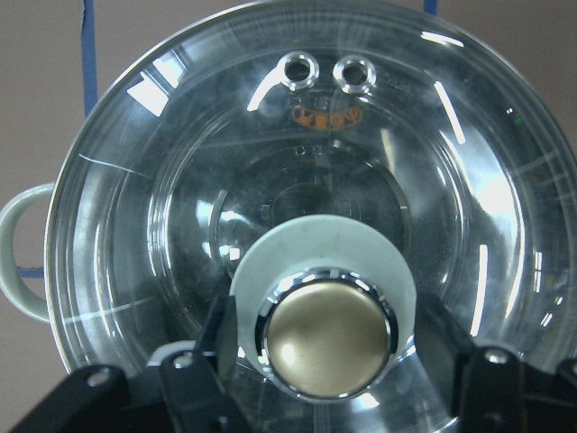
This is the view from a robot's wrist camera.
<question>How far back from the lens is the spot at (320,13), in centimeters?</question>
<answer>16.7</answer>
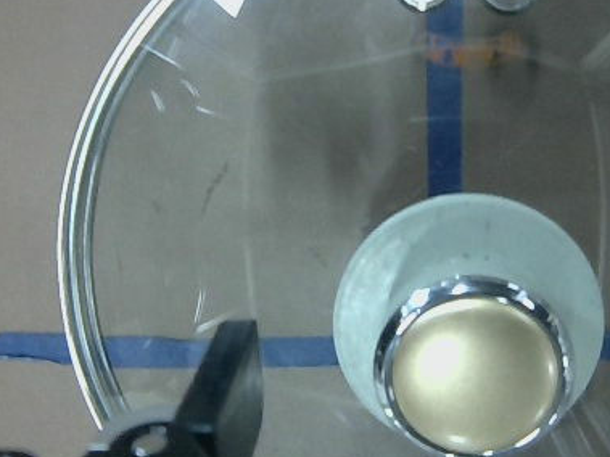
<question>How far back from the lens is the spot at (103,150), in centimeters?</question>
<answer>23.0</answer>
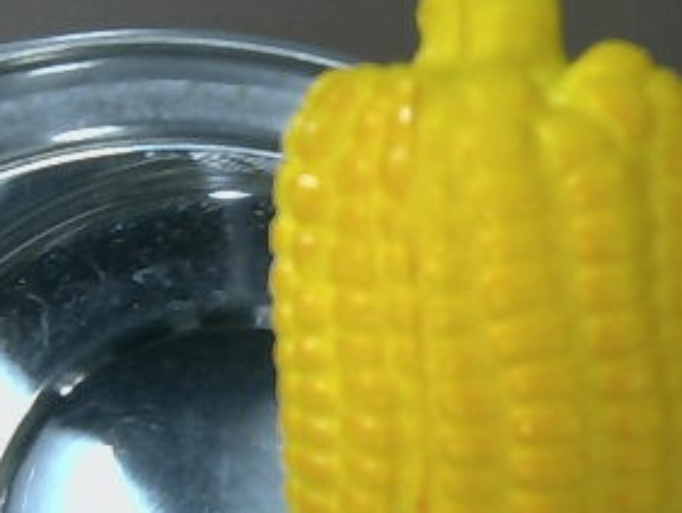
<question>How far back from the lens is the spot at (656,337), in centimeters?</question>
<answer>11.3</answer>
